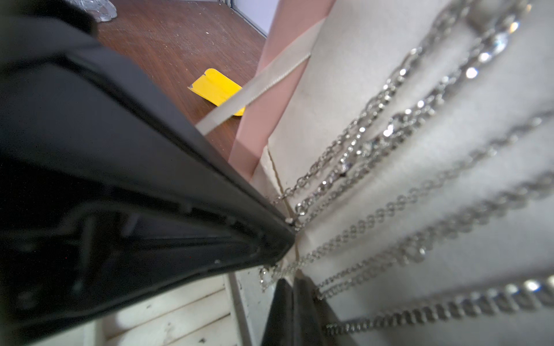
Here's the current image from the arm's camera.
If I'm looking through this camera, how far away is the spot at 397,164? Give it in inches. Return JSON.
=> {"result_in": 2.4}
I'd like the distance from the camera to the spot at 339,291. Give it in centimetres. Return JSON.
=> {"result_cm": 8.4}
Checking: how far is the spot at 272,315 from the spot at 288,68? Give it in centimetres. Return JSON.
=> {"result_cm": 9.5}
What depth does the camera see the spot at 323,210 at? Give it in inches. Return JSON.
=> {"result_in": 3.4}
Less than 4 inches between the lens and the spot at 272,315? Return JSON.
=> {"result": true}
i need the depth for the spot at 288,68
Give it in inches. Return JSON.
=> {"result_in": 3.5}
